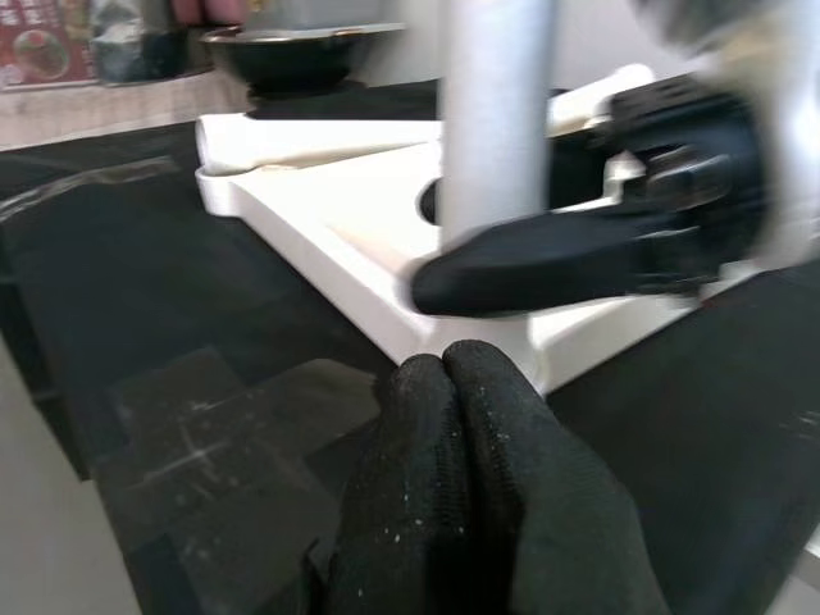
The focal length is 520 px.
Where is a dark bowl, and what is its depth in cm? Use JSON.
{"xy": [328, 51], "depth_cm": 90.5}
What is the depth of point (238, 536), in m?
0.170
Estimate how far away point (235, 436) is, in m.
0.207
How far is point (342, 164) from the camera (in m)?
0.410
